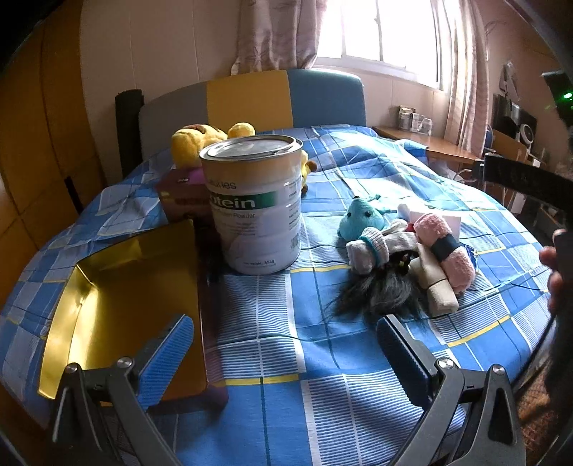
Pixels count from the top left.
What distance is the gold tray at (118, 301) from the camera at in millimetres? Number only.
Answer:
274
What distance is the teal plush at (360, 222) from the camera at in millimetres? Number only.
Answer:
319
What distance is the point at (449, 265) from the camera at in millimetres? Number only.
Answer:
243
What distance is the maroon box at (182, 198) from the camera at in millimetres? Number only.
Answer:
307
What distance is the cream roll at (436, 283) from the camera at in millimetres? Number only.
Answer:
239
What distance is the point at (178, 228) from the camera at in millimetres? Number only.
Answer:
335
